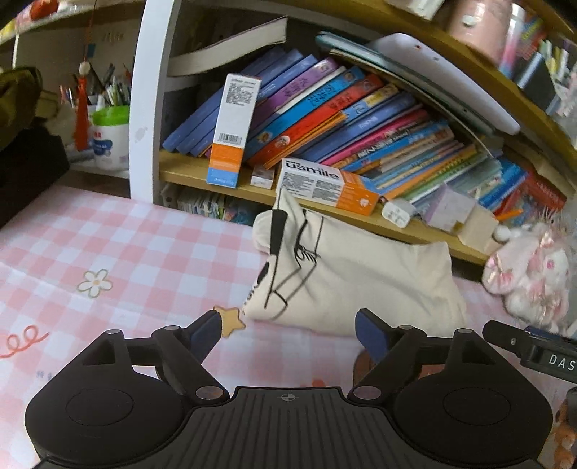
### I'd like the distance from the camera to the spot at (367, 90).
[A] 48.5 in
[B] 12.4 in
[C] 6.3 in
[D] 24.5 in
[B] 12.4 in

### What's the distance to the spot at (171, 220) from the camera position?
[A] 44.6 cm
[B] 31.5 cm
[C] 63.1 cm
[B] 31.5 cm

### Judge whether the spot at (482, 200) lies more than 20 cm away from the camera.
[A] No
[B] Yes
[B] Yes

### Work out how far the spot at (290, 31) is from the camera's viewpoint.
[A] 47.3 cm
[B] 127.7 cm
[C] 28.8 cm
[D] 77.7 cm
[C] 28.8 cm

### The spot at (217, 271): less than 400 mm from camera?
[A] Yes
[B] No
[A] Yes

